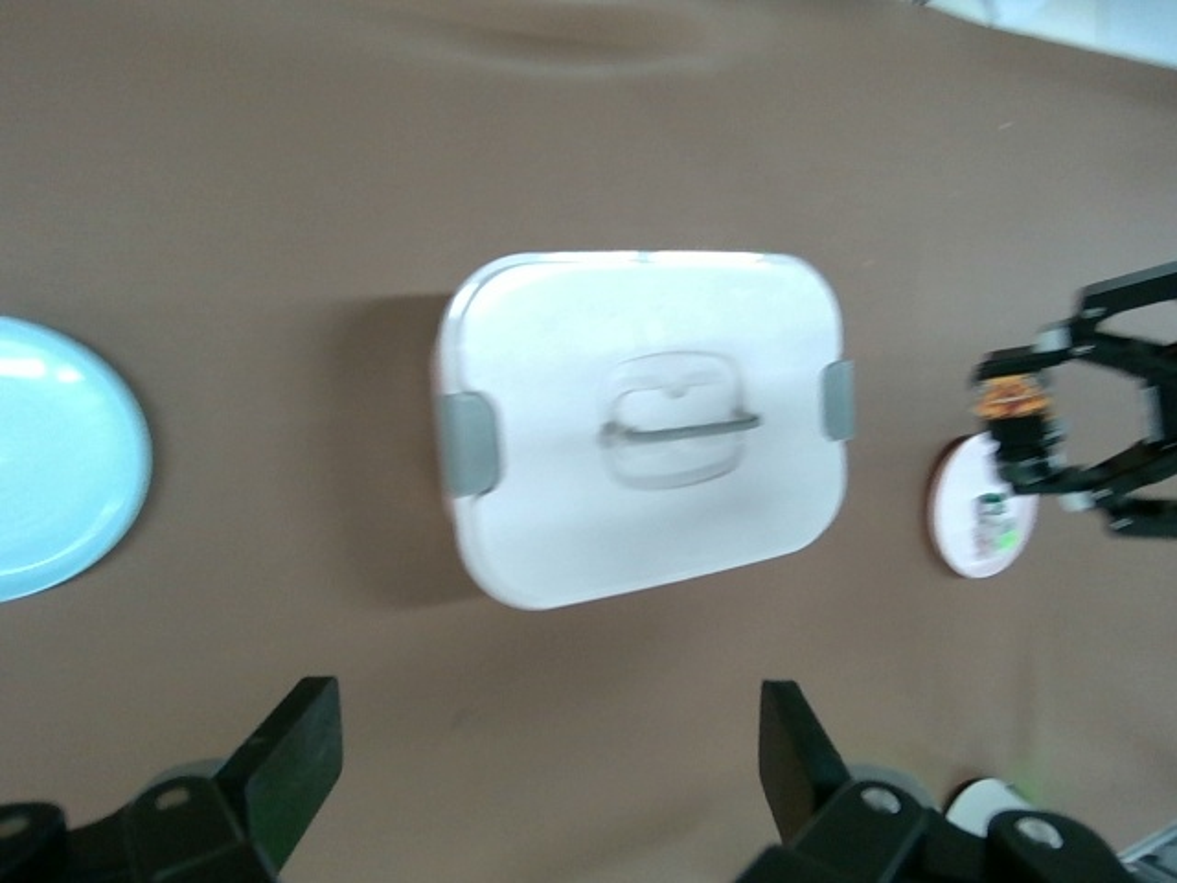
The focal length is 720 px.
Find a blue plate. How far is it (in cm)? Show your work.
Location: (76, 442)
Opposite edges: (75, 343), (75, 574)
Apparent size = 574 - 343 = 231 px
Real size ~ 15.6 cm
Depth = focal length * real size / apparent size = 720 * 15.6 / 231 = 48.6 cm
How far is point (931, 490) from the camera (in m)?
0.865
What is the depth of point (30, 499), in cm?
47.1
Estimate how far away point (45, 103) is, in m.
0.466
